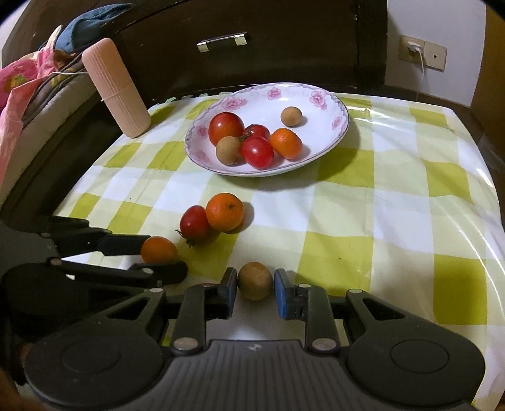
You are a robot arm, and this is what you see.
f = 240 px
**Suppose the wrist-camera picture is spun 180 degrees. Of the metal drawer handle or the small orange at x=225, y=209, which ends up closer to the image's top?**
the small orange

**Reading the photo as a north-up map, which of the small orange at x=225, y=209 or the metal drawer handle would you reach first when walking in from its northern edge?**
the metal drawer handle

